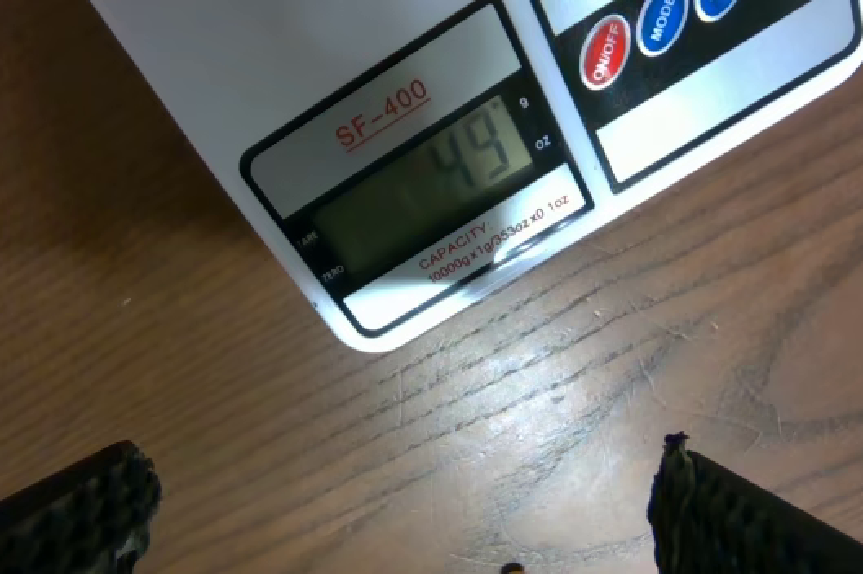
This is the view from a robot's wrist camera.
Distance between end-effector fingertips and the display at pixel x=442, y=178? ~6.9cm
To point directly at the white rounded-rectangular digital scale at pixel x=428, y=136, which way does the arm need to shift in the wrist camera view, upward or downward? Up
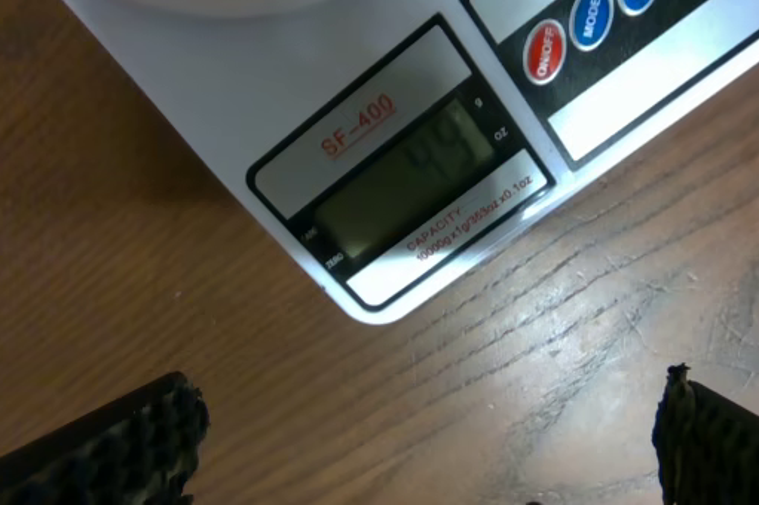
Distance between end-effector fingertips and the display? ~6.5cm
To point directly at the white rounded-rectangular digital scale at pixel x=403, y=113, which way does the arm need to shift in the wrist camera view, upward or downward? Up
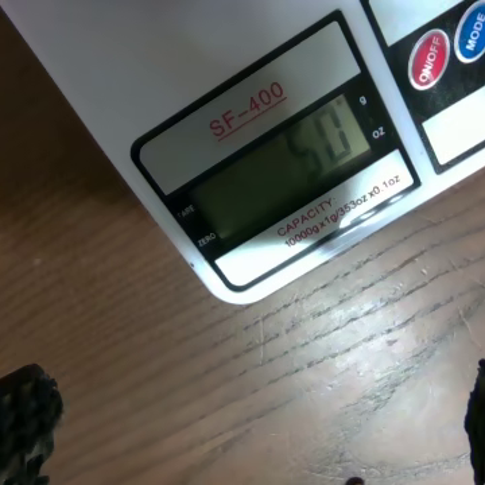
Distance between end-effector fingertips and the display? ~6.2cm
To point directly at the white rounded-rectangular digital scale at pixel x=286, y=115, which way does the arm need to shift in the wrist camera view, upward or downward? Up
